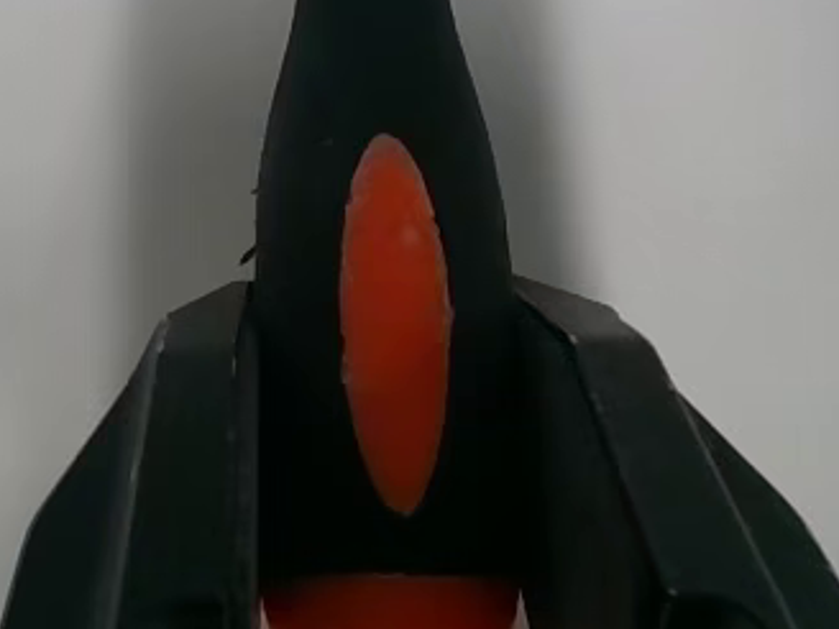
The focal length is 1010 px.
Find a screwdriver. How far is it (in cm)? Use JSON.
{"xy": [384, 262], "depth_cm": 8.0}
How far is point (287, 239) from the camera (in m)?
0.082
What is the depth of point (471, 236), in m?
0.081
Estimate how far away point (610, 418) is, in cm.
6.7
